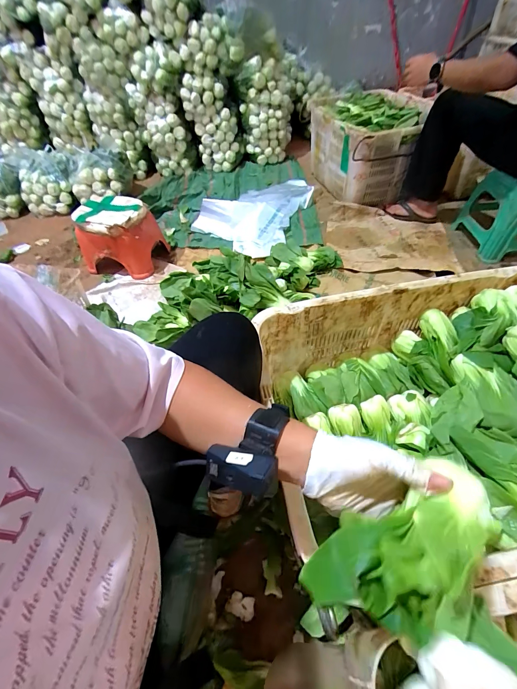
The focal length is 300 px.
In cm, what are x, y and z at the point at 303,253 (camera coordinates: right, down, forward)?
(18.6, -37.4, 123.8)

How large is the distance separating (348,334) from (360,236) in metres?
0.82

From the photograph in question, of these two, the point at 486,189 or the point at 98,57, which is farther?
the point at 98,57

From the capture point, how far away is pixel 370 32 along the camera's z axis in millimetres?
1956

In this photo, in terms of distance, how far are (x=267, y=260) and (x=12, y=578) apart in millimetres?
1227

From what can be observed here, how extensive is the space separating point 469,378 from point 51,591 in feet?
2.19

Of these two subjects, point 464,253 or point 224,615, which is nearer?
point 224,615

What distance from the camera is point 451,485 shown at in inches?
9.25

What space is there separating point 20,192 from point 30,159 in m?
0.18

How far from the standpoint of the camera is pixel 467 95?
3.262 ft

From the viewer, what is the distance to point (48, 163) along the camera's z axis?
1619mm

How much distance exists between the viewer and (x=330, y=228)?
1.46 metres

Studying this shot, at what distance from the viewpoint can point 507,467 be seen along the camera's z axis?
456mm

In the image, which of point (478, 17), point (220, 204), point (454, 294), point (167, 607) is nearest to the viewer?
point (167, 607)

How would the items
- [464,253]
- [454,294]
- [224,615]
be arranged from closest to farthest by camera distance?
[224,615] → [454,294] → [464,253]

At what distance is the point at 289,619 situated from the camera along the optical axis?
56.8cm

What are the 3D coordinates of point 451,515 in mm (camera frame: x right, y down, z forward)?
(139, 123, 217)

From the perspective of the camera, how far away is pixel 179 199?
1.65 metres

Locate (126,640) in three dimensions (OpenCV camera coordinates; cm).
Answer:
(-10.2, 22.7, 23.2)

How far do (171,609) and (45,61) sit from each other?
2.35 metres

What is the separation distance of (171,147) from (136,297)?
1.09 m

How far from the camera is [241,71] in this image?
5.650 ft

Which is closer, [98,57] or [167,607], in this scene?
[167,607]
